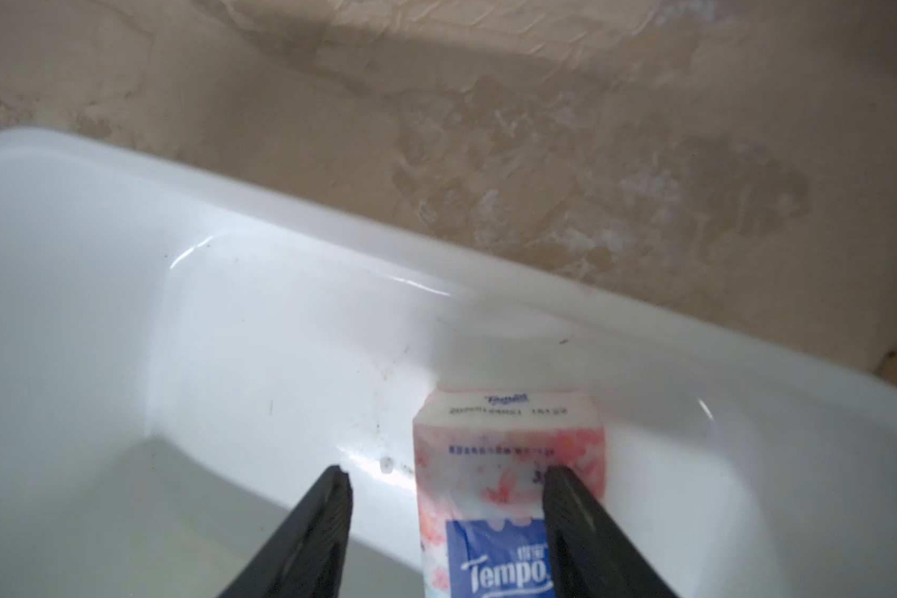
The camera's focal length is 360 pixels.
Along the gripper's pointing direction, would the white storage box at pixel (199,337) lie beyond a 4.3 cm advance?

Yes.

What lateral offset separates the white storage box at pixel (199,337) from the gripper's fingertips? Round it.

For the white storage box at pixel (199,337): 11 cm to the left.

